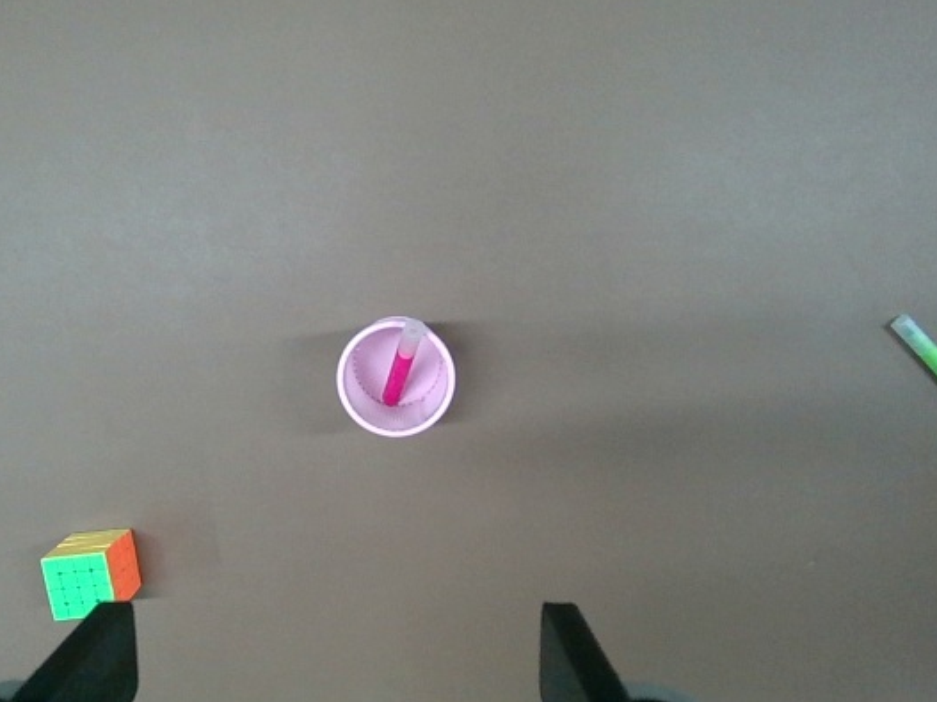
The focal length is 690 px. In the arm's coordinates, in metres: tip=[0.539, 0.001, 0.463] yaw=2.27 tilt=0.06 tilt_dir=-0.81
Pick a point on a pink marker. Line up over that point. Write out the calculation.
Pink marker: pixel (399, 368)
Where the gripper would land: (399, 411)
Gap right in the image ≈ 0.001 m
Gap up in the image ≈ 0.037 m
Image right, in the arm's axes = (cos(yaw), sin(yaw)) = (cos(2.27), sin(2.27)) = (-0.644, 0.765)
Image up, in the arm's axes = (-sin(yaw), cos(yaw)) = (-0.765, -0.644)
Move = gap right · image right + gap up · image up = 0.001 · (-0.644, 0.765) + 0.037 · (-0.765, -0.644) = (-0.029, -0.023) m
Target = tip + move = (0.539, 0.001) + (-0.029, -0.023) = (0.510, -0.022) m
Distance to move = √((-0.029)² + (-0.023)²) = 0.037 m
Already lined up (within 0.02 m)? 0.037 ≥ 0.02, so no
